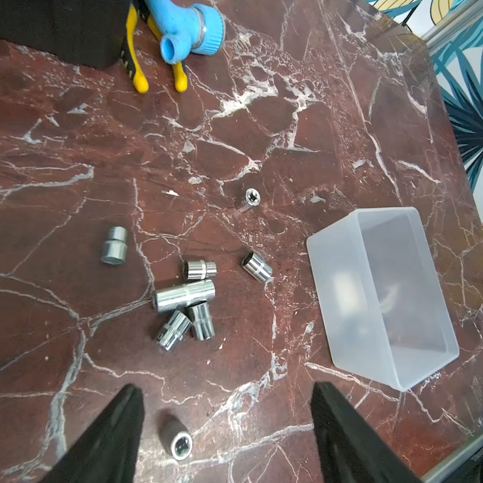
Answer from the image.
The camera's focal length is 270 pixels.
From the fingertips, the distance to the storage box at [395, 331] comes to 29.9 cm.
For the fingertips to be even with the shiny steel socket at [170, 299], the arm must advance 9.9 cm.
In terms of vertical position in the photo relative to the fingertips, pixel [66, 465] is further down.
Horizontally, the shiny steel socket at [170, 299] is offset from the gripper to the left.
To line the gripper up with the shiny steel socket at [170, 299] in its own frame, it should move 4.2 cm to the left and 3.9 cm down.
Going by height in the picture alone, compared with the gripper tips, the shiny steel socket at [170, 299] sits higher.
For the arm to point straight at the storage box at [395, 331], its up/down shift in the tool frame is 14.2 cm down.
